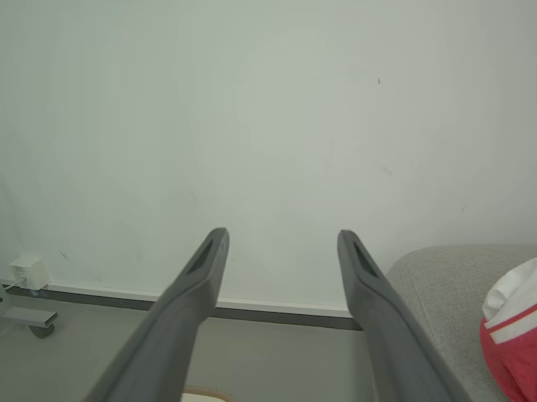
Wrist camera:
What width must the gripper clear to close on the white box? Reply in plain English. Side to side, the width of the white box is about 3.9 inches.
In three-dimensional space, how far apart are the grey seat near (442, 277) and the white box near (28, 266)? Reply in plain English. The grey seat near (442, 277) and the white box near (28, 266) are 42.8 inches apart.
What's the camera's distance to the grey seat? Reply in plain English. The distance between the lens and the grey seat is 15.0 inches.
